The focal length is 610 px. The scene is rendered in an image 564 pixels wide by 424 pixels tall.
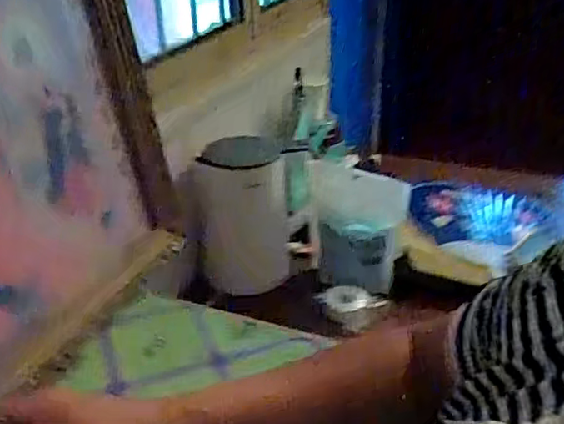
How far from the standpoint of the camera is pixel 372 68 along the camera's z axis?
5.686ft

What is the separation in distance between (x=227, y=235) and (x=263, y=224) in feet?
0.219

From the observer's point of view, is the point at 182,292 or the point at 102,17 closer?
the point at 102,17

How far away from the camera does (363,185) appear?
41.68 inches

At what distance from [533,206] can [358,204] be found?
352 millimetres

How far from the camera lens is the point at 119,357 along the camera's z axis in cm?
63.0

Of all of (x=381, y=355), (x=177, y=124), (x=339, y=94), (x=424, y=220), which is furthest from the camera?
(x=339, y=94)

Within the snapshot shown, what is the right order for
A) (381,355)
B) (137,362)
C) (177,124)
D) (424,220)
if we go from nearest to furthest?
1. (381,355)
2. (137,362)
3. (177,124)
4. (424,220)

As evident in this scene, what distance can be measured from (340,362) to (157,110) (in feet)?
1.973

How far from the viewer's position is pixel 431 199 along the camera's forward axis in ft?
3.817

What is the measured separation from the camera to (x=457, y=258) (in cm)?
102.3

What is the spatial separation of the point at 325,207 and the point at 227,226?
18.2cm

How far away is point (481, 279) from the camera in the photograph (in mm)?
1014

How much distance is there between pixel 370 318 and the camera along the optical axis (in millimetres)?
964

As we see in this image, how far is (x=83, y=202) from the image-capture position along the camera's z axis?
0.683m

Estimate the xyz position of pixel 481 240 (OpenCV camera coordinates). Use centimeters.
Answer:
(34.7, 5.0, 108.9)

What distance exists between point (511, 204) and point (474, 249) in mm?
214

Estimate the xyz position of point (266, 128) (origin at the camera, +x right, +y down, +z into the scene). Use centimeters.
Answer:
(-3.4, -17.7, 130.6)

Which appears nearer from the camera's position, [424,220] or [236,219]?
[236,219]

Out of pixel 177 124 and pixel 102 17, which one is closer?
pixel 102 17

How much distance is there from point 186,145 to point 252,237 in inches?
7.57

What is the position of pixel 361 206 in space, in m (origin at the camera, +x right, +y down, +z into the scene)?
(0.141, -0.010, 1.104)

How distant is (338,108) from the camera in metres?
1.730
